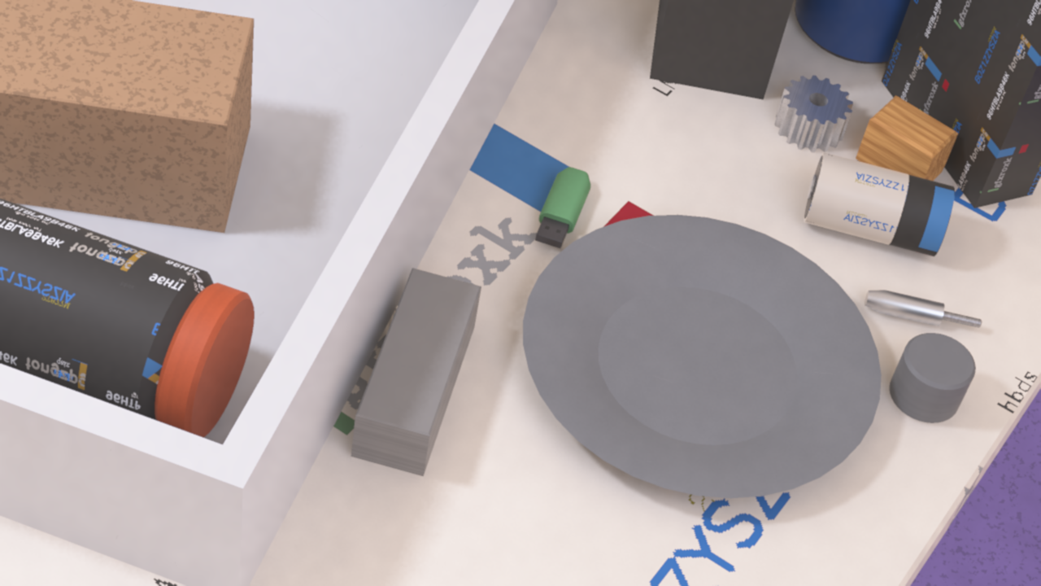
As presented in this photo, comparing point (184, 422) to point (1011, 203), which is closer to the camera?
point (184, 422)

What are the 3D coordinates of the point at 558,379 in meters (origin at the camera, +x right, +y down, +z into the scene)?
(0.015, 0.035, 0.792)

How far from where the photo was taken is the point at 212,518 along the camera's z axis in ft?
2.24

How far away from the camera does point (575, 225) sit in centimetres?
86.2

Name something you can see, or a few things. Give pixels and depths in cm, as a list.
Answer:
- gear [813,113]: 91.0 cm
- plate [702,356]: 82.2 cm

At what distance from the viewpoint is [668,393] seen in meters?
0.81

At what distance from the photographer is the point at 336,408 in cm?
77.2

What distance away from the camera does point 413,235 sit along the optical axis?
0.81 m

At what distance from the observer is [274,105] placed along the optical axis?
35.01 inches

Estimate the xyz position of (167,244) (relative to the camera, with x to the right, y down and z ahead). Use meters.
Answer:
(-0.151, -0.021, 0.825)

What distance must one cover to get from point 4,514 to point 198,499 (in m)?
0.10

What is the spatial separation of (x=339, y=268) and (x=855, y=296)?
0.25m

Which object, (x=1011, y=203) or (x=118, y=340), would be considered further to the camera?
(x=1011, y=203)

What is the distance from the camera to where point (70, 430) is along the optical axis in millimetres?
673

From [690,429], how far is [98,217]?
10.56 inches

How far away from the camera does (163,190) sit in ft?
2.68

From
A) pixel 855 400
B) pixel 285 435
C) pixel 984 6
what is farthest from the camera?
pixel 984 6

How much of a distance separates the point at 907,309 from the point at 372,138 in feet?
0.83
